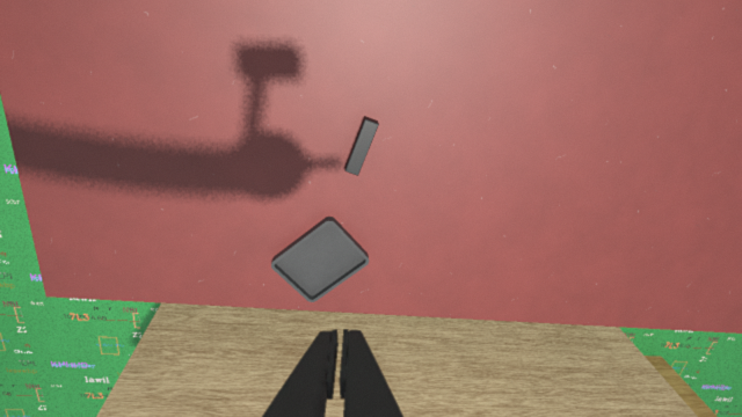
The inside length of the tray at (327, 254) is 9 centimetres.
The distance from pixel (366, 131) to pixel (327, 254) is 16 centimetres.
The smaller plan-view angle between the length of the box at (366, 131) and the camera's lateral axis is 68°.
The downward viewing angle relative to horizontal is 64°.
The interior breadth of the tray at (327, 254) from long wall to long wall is 7 centimetres.
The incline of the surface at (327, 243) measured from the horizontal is 0°.
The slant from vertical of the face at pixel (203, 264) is 90°.
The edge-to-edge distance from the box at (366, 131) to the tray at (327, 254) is 6 centimetres.
